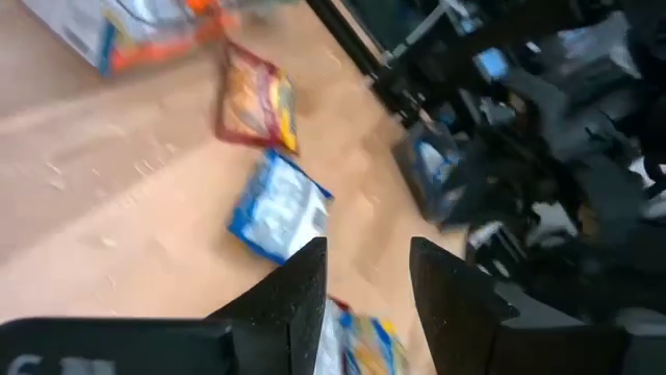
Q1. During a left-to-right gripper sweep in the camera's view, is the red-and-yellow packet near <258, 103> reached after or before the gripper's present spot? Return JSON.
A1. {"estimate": "before"}

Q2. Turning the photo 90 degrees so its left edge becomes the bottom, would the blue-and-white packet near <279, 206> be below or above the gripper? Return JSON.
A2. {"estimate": "below"}

